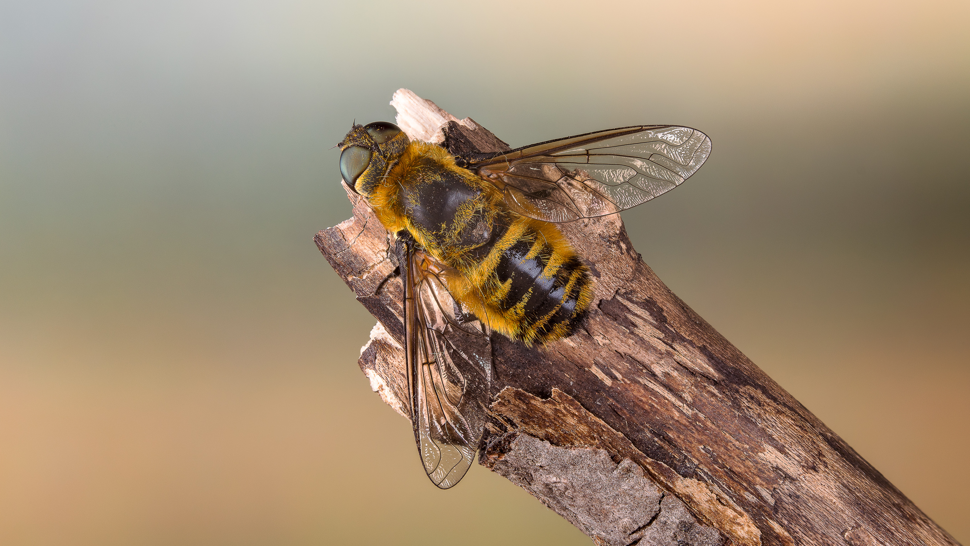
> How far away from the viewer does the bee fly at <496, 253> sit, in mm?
25 millimetres
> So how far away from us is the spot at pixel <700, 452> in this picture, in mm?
23 millimetres
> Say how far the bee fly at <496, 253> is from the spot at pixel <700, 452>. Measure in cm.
1.1 centimetres
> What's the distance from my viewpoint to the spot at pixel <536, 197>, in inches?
1.1 inches
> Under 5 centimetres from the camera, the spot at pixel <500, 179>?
yes
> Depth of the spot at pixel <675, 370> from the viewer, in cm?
2.4 centimetres
